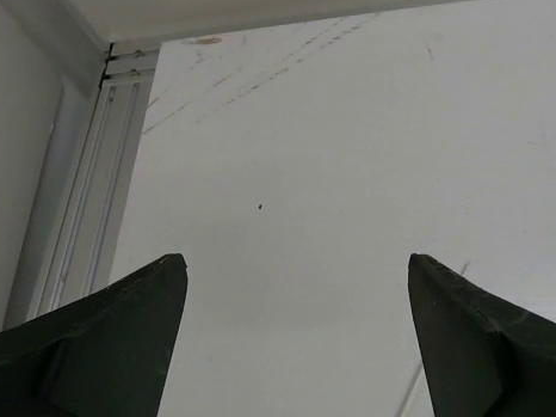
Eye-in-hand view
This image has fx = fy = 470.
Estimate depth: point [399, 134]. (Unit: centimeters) Roughly 41.0 centimetres from the viewpoint.
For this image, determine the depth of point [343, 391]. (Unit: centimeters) 32.4 centimetres or so.
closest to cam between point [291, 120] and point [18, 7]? Looks like point [291, 120].
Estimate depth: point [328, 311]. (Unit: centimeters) It's roughly 35.3 centimetres from the lens.
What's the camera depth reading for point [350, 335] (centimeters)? Approximately 34.1 centimetres.
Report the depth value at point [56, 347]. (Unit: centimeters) Roughly 8.0 centimetres.
